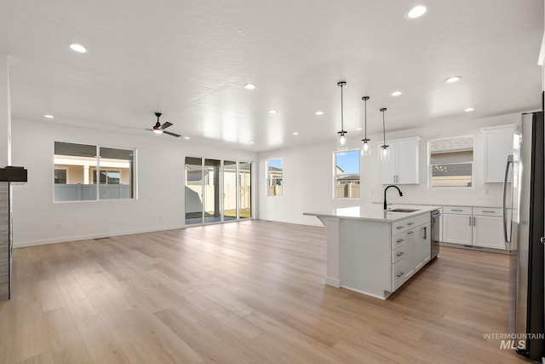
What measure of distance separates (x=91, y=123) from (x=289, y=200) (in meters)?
6.12

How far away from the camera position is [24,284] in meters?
3.37

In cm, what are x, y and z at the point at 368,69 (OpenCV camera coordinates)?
(117, -137, 312)

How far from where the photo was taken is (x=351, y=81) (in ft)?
11.4

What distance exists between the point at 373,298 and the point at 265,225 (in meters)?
5.74

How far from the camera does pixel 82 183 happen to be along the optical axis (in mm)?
6285

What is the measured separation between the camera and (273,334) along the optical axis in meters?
2.22

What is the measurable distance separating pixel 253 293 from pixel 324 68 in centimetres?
283

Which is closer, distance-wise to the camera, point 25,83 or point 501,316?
point 501,316

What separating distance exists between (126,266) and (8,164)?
2055mm

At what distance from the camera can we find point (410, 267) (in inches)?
133

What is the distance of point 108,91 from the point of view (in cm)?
385

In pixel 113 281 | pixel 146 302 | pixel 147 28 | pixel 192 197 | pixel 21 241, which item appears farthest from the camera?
pixel 192 197

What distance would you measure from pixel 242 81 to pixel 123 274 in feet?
10.7

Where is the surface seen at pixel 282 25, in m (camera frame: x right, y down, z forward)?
(0.09, -1.39, 2.26)

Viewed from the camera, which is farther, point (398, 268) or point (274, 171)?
point (274, 171)

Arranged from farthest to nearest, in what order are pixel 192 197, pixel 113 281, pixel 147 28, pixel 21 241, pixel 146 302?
1. pixel 192 197
2. pixel 21 241
3. pixel 113 281
4. pixel 146 302
5. pixel 147 28

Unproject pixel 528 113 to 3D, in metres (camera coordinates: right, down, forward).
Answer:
(1.95, -0.52, 1.95)

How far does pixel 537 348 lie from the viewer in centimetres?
189

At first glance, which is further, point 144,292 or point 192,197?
point 192,197

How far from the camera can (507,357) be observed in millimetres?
1926

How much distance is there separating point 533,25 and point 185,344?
13.3ft

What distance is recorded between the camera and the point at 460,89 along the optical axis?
12.4 feet
